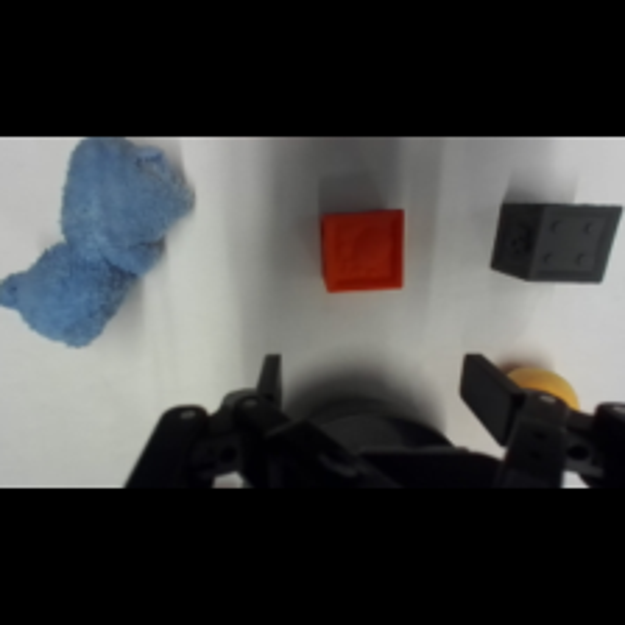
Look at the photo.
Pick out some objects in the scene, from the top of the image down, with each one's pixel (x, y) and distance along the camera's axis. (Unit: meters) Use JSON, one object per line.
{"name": "blue cloth", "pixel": [121, 199], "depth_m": 0.227}
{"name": "dark gray block", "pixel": [534, 241], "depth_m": 0.243}
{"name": "red cube", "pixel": [364, 252], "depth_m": 0.241}
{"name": "yellow ball", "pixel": [528, 378], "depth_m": 0.285}

